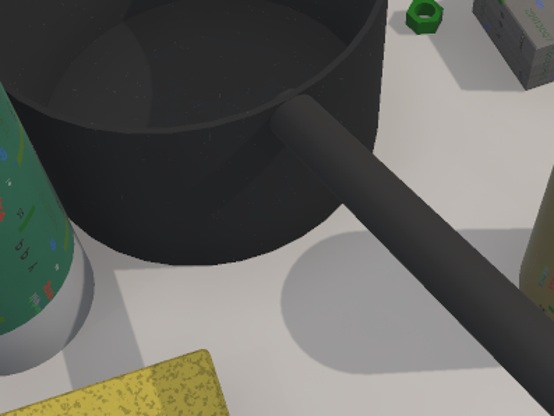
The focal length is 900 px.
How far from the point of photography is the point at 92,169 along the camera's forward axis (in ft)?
1.32

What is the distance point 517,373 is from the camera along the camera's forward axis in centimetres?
28.0

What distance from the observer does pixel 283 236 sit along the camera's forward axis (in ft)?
1.51

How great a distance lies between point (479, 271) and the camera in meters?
0.30

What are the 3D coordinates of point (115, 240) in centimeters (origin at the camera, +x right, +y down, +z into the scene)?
(-8.3, 1.7, 46.1)

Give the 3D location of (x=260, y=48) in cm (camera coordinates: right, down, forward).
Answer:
(-1.0, -9.5, 53.8)

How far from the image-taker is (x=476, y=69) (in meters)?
0.52

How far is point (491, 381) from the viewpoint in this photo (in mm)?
419

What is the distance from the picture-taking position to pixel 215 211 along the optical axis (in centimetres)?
42.0

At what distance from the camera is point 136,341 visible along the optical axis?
0.44m

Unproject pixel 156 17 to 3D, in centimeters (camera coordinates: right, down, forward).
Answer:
(-7.4, -11.7, 55.8)

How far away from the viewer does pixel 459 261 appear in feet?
0.99
